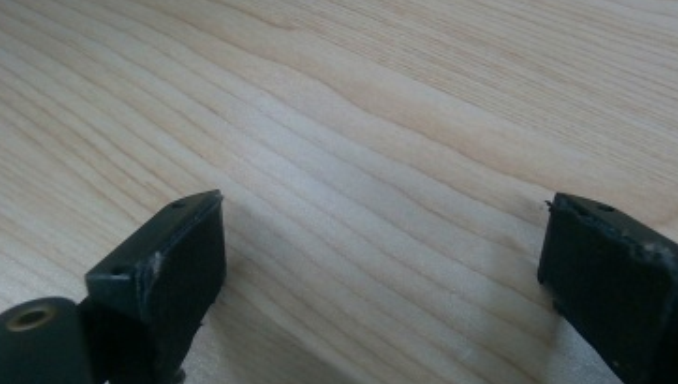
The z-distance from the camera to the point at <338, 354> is 11 cm.
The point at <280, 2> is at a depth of 17 cm.
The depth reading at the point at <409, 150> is 12 cm.
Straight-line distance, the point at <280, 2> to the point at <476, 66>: 8 cm.
